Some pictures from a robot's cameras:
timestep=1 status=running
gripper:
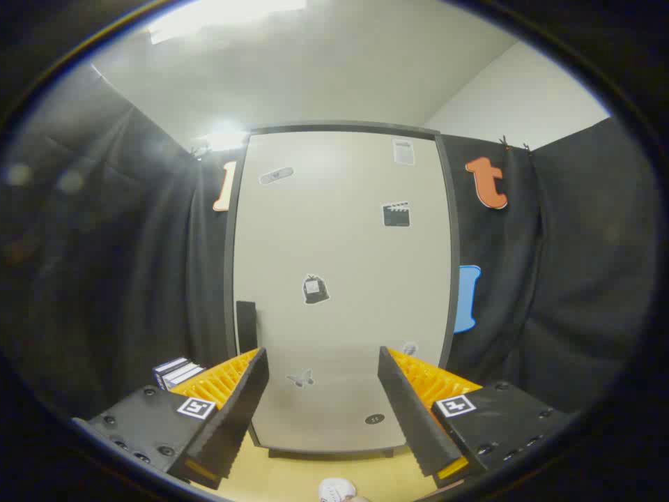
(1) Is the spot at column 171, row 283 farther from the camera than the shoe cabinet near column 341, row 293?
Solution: Yes.
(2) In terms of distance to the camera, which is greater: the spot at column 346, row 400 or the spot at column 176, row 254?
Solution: The spot at column 176, row 254.
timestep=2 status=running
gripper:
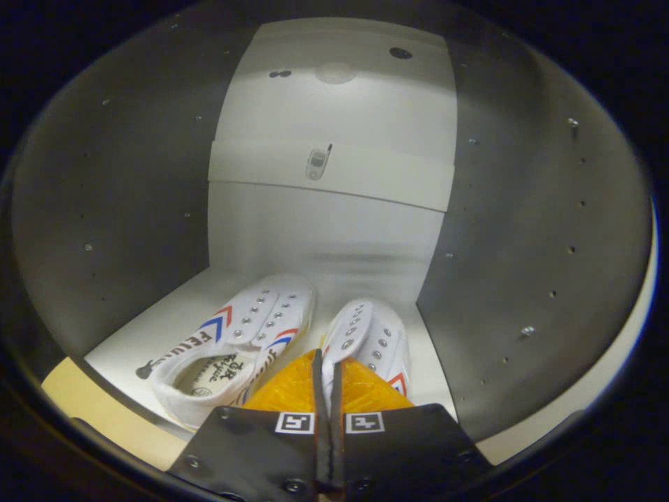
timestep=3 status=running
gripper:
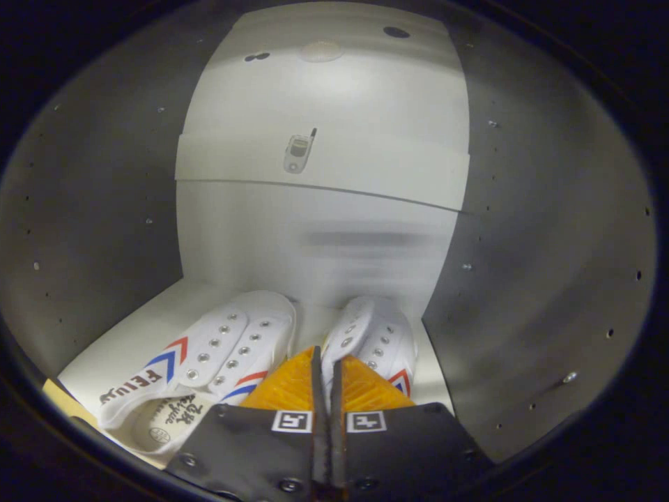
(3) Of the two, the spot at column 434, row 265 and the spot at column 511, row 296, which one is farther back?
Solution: The spot at column 434, row 265.
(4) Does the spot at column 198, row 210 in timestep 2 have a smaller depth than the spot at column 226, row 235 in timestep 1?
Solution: Yes.
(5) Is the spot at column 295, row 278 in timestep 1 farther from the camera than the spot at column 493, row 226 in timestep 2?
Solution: Yes.
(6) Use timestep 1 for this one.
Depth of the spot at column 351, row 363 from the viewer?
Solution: 32.3 cm.
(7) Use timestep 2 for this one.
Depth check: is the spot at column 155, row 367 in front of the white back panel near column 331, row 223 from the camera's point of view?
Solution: Yes.
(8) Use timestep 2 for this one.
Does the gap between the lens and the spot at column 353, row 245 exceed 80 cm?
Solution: No.
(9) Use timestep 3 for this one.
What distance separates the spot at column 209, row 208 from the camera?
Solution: 24.2 cm.
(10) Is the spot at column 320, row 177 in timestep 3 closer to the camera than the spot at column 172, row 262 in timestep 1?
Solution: Yes.
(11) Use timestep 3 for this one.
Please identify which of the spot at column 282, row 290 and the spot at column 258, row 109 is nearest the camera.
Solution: The spot at column 258, row 109.
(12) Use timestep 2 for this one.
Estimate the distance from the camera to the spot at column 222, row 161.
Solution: 28.1 cm.
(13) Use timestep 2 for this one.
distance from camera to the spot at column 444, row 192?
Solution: 26.5 cm.
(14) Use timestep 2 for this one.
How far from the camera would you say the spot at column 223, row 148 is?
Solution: 27.4 cm.
